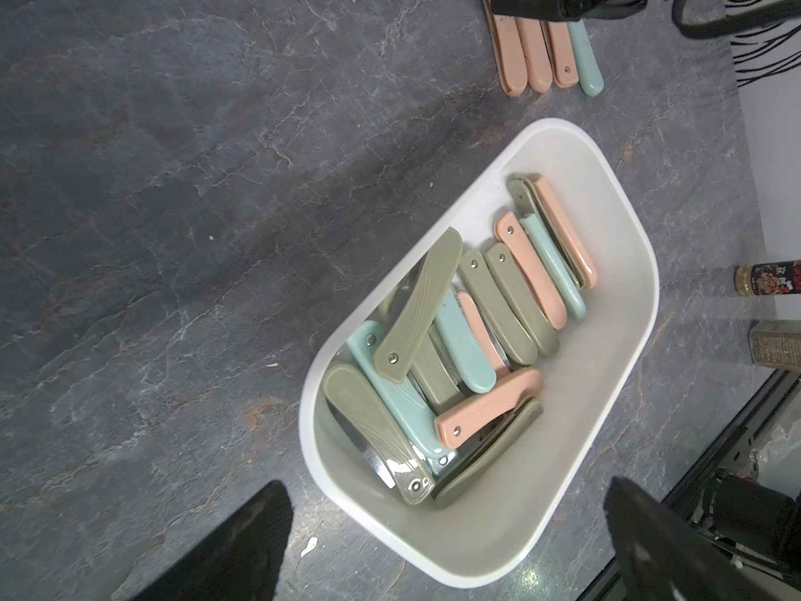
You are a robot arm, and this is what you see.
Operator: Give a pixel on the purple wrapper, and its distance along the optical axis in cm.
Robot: not visible
